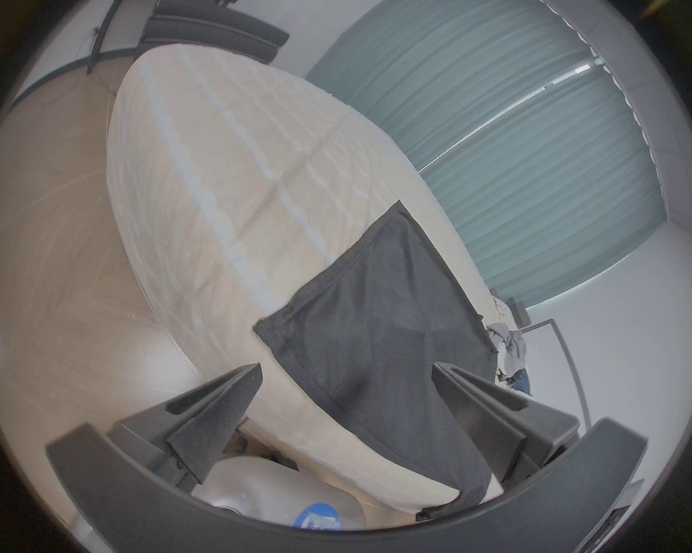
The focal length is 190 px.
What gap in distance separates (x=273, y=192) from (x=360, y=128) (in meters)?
0.63

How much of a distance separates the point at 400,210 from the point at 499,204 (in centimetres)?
154.4

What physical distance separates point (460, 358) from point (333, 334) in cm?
28.0

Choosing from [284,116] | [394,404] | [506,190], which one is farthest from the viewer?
[506,190]

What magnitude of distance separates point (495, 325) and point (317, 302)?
809 millimetres

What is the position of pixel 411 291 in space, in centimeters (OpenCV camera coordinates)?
(9.2, 2.0, 24.9)

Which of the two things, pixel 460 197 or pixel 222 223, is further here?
pixel 460 197

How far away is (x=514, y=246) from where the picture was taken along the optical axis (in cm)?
131.2

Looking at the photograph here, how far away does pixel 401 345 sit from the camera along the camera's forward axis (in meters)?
0.18

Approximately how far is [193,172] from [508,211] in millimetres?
1937

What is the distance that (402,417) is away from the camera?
0.486 feet

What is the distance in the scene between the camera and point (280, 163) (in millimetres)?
185

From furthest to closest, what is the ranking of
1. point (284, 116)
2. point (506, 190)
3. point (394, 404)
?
point (506, 190) > point (284, 116) > point (394, 404)

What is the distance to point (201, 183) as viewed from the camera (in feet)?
0.39

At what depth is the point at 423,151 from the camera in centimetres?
135.7

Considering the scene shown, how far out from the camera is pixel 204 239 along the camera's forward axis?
4.57 inches

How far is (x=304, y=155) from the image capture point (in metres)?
0.22

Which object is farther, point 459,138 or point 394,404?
point 459,138

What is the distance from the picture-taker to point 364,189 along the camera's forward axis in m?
0.30

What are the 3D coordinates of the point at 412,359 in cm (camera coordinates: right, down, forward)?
(7.4, 9.1, 18.7)

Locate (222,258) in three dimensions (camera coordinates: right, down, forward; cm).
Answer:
(-8.7, -1.3, 11.9)

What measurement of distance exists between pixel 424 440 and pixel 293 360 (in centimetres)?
17.4

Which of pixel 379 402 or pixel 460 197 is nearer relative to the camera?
pixel 379 402
